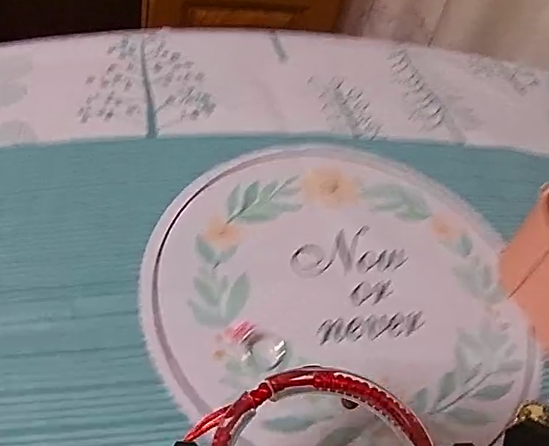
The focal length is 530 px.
<question>What's the distance to the surface at (535, 62) from the camera position? In m, please. Return JSON.</question>
<answer>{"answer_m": 0.55}</answer>
<question>Need depth of the surface at (68, 46) from the camera. In m, please. Return JSON.</question>
<answer>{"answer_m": 0.36}</answer>
<question>Between the surface at (368, 432) and the surface at (113, 80), which is at greater depth? Return JSON.</question>
<answer>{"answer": "surface at (113, 80)"}</answer>
<question>What's the depth to the surface at (436, 323)? In m, please. Return JSON.</question>
<answer>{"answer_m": 0.24}</answer>
<question>If I'm looking through this camera, how far away is the surface at (388, 252)? In m, please. Return JSON.</question>
<answer>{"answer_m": 0.27}</answer>
<question>Where along the depth axis is the surface at (420, 162), counting from the camera? In m, please. Return JSON.</question>
<answer>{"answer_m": 0.33}</answer>
<question>how far the surface at (436, 323) from the surface at (388, 252)
In m, please. Return JSON.</question>
<answer>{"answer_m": 0.05}</answer>
